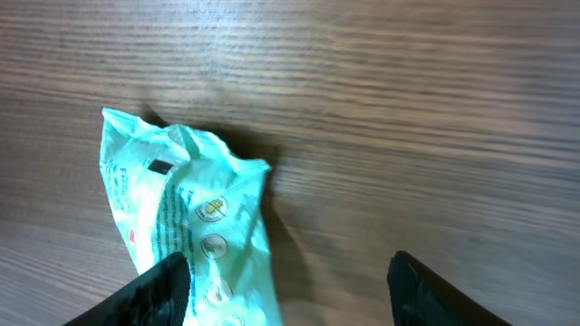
- which nearer the point at (x=219, y=62) or the point at (x=23, y=112): The point at (x=219, y=62).
- which nearer the point at (x=239, y=282) or the point at (x=342, y=258): The point at (x=239, y=282).
- which nearer the point at (x=92, y=146) or the point at (x=432, y=303): The point at (x=432, y=303).
- the point at (x=65, y=109) depth: 15 centimetres.
